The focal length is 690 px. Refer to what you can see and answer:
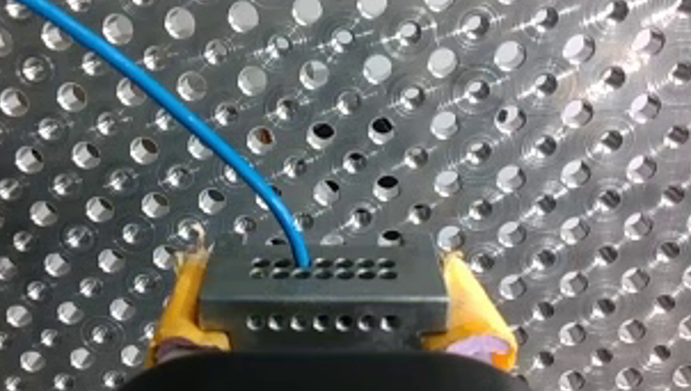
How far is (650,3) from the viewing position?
207mm

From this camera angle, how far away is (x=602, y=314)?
247 mm

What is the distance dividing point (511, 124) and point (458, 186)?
26 mm

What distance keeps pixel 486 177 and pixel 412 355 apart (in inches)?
5.95

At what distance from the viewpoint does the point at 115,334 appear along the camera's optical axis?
0.26 metres

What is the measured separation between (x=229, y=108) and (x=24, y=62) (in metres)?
0.07

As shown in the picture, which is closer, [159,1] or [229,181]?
[159,1]

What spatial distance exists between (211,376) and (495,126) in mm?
161

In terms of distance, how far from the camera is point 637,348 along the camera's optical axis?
0.25 meters

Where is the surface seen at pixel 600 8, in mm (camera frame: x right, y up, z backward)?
(75, 56, -208)

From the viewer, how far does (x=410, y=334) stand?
0.12 meters

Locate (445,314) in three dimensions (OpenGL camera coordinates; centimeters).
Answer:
(1.6, -2.0, -11.4)

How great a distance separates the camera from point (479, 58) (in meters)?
0.21

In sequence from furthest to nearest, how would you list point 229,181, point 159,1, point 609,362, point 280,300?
point 609,362 > point 229,181 > point 159,1 > point 280,300

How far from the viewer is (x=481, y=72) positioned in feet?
0.71

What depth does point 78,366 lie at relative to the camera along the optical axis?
26.2cm

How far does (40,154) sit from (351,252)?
15.5cm

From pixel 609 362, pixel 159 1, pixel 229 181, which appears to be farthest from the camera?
pixel 609 362

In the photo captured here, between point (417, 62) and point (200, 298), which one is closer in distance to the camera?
point (200, 298)

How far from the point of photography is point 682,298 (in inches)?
9.58

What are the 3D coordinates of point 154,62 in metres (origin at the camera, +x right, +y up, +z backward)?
(-0.061, 0.043, -0.219)

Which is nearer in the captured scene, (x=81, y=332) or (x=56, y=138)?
(x=56, y=138)

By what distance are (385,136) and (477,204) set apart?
0.04 metres
